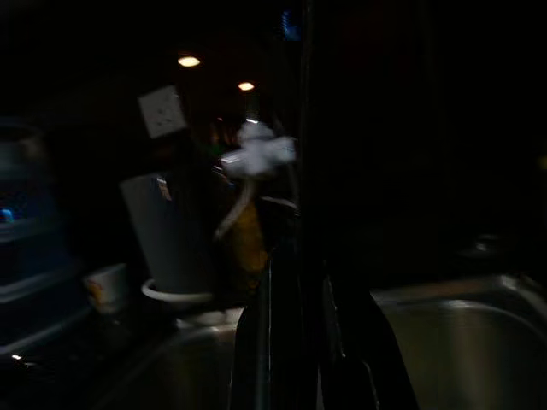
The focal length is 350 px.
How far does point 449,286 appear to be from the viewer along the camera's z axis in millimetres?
433

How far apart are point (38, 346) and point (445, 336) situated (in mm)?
626

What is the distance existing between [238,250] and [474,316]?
356 millimetres

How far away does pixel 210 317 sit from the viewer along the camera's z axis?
53.9 centimetres

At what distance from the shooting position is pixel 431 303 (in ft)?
1.385

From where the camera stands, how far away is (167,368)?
0.495m

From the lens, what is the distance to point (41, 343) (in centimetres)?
57.3

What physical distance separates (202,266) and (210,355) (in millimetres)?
138

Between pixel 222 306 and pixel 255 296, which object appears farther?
pixel 222 306

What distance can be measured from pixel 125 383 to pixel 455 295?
0.436m

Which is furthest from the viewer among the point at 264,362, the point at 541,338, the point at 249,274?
the point at 249,274

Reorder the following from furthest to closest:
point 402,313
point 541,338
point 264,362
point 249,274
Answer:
point 249,274, point 402,313, point 541,338, point 264,362

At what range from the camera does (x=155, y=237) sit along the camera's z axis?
1.795ft

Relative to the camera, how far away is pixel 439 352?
1.369 feet

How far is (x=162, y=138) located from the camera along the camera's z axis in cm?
64.7

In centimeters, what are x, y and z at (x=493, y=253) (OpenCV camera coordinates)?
(28.5, 7.6, 44.6)

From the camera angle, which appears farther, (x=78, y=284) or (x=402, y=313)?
(x=78, y=284)

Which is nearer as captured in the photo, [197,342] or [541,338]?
[541,338]

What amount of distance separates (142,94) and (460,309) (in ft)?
2.048

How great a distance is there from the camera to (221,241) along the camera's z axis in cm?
59.9

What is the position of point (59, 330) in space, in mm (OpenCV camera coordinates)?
(-377, 238, 595)

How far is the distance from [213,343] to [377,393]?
1.659 feet

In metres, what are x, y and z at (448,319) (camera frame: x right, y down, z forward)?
(0.208, 0.150, 0.410)
